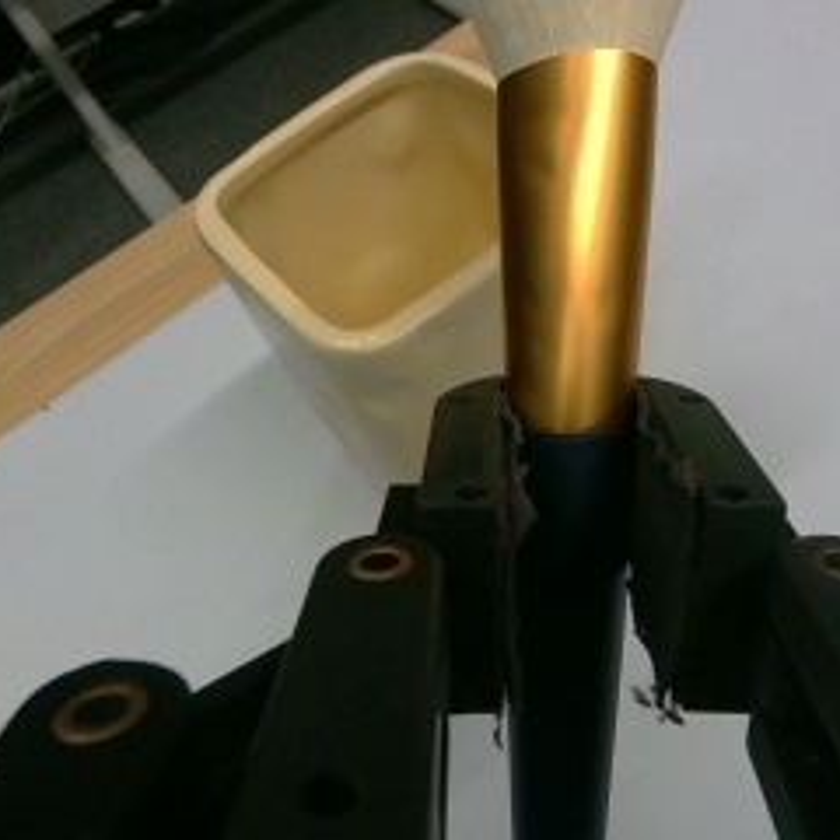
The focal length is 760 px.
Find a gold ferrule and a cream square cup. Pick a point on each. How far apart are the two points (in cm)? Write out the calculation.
Gold ferrule: pixel (575, 103), depth ≈ 8.0 cm
Cream square cup: pixel (344, 218), depth ≈ 22.1 cm
Difference in the image plane ≈ 5.8 cm
Depth difference = 22.1 − 8.0 = 14.1 cm
Total distance = √(difference in the image plane² + depth difference²) = √(5.8² + 14.1²) = 15.2 cm
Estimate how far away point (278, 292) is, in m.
0.16
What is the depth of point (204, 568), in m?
0.26
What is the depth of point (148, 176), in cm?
141.3
